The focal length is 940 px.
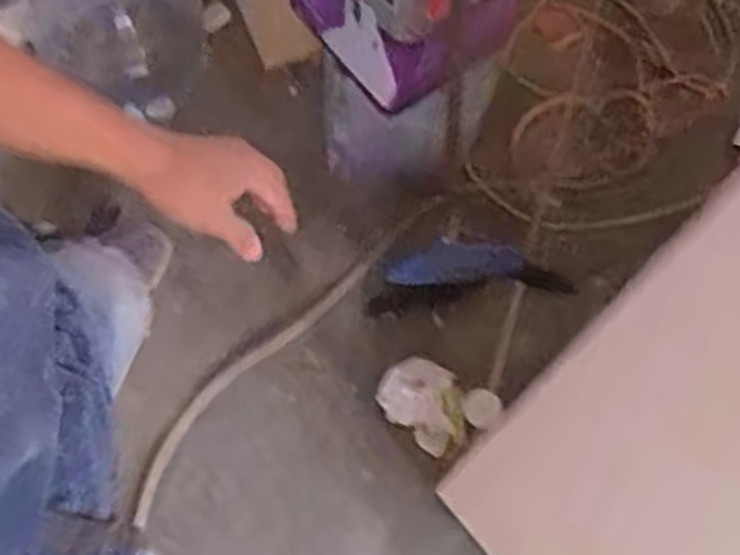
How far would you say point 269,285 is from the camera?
1507 millimetres

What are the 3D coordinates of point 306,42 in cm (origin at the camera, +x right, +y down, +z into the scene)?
(-10.8, -39.5, 158.0)

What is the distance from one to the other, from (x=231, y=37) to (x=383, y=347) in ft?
1.944

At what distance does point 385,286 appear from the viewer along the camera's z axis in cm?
149.4

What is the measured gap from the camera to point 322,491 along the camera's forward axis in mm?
1410

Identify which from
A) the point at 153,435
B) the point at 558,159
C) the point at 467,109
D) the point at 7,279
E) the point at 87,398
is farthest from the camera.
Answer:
the point at 558,159

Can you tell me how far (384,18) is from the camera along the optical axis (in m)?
1.065

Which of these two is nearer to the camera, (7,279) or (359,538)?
(7,279)

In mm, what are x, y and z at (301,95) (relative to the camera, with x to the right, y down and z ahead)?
(-117, -313, 1609)

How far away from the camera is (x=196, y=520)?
1384 millimetres

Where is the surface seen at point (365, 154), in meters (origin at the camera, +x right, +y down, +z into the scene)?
(-0.007, -0.198, 1.511)

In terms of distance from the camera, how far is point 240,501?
1.402 m

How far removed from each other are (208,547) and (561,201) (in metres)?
0.786

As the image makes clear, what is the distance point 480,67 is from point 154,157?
0.666m

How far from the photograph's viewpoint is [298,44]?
157.7 centimetres

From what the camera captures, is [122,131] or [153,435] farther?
[153,435]

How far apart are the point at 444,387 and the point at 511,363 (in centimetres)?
12.9

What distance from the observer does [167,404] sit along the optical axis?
143.0cm

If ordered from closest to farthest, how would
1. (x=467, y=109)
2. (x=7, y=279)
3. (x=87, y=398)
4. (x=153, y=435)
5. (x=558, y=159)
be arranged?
1. (x=7, y=279)
2. (x=87, y=398)
3. (x=467, y=109)
4. (x=153, y=435)
5. (x=558, y=159)

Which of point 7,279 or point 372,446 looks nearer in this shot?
point 7,279

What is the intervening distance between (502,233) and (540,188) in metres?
0.104

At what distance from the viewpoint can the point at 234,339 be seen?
1.482 metres

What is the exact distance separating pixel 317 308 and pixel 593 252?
46.5 cm
